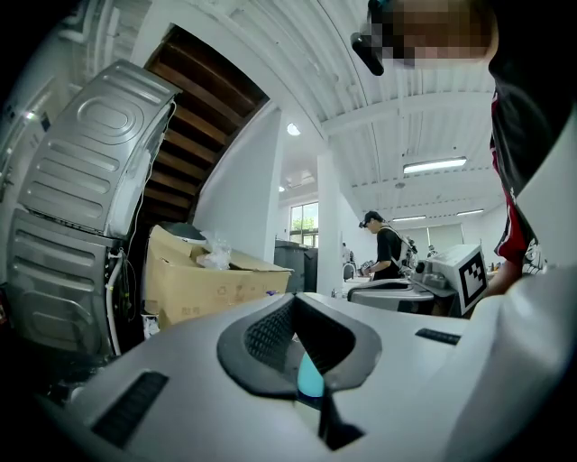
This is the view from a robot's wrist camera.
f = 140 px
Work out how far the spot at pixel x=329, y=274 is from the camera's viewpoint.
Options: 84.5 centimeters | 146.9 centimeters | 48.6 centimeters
146.9 centimeters

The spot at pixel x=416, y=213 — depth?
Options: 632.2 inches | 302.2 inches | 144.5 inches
144.5 inches

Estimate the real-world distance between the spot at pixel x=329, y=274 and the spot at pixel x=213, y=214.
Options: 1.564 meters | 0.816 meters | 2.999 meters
1.564 meters

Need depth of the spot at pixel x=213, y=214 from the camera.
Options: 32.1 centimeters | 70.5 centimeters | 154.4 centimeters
154.4 centimeters

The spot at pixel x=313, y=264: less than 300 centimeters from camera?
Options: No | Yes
Yes

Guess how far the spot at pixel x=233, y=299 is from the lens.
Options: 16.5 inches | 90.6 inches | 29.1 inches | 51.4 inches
16.5 inches

